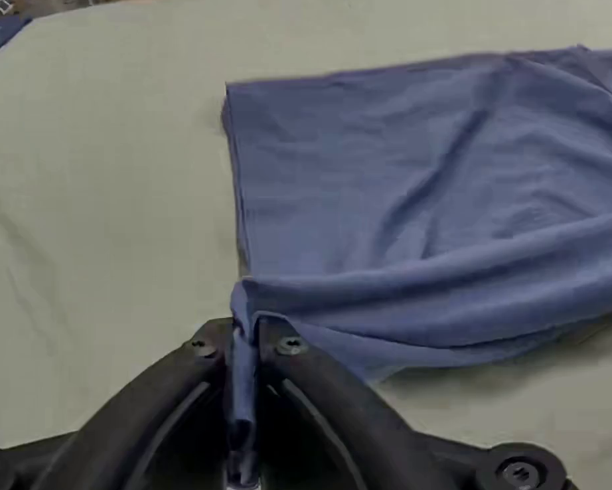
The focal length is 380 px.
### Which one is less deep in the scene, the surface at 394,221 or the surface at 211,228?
the surface at 394,221

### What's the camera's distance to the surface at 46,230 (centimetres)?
27cm

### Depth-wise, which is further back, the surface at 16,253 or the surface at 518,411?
the surface at 16,253

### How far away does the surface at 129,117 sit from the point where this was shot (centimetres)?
37cm

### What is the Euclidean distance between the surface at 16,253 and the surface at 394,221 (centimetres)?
29cm

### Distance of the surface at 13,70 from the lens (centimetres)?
46cm

